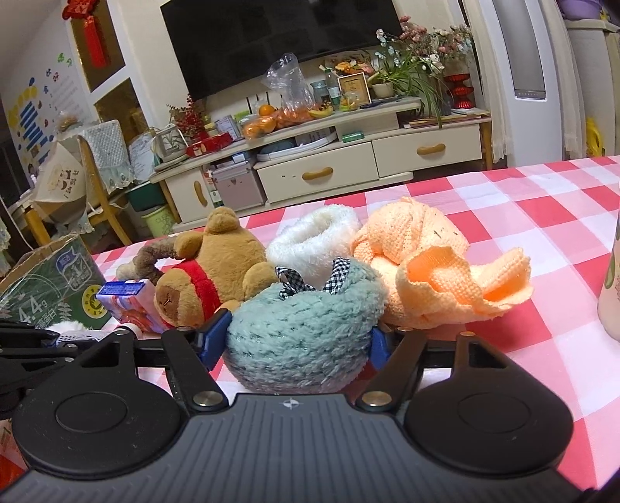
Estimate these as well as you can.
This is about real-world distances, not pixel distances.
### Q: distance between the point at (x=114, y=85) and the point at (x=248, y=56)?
0.92 m

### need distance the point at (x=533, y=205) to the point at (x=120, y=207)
1.80 m

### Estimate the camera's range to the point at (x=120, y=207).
1.46 m

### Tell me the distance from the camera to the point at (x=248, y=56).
1.19 m

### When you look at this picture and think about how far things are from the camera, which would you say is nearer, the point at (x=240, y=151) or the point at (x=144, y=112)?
The point at (x=240, y=151)

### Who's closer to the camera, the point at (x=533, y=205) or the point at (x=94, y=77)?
The point at (x=533, y=205)

